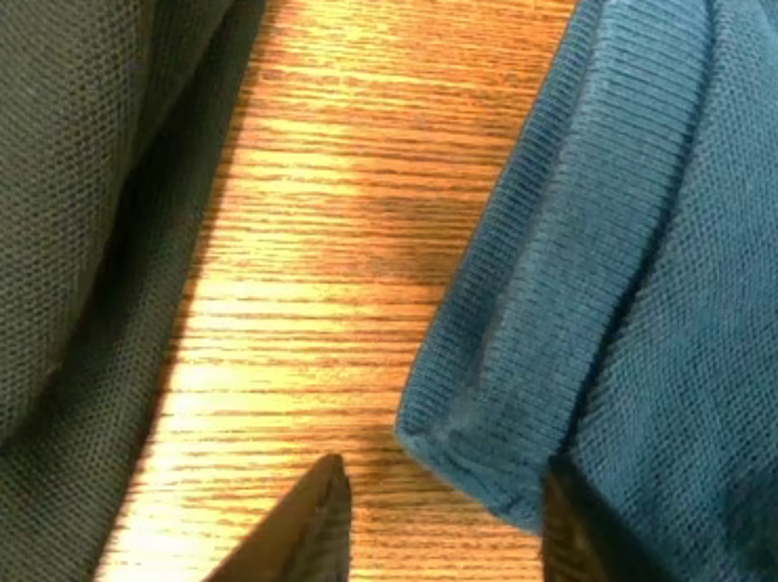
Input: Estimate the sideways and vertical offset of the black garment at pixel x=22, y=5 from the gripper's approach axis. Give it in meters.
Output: left: 0.05 / up: 0.06
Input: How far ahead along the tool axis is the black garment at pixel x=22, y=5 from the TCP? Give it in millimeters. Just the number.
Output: 9
